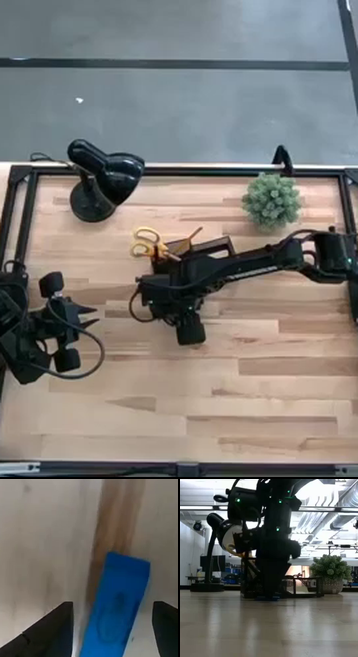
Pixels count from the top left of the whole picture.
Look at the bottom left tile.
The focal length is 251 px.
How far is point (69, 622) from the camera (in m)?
0.091
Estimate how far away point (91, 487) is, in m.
0.100
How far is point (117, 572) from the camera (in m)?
0.102
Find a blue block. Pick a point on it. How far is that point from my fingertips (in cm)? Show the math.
Where the fingertips would meet: pixel (116, 611), depth ~ 10.9 cm
Blue block: pixel (113, 608), depth ~ 10.5 cm
Ahead = object depth - fingertip depth = 10.5 - 10.9 = -0.4 cm
Right of the fingertips ~ -0.2 cm
Down from the fingertips ~ -0.2 cm
Straight-line distance = sqrt(ahead**2 + right**2 + down**2) = sqrt((-0.4)**2 + (-0.2)**2 + (-0.2)**2) = 0.5 cm
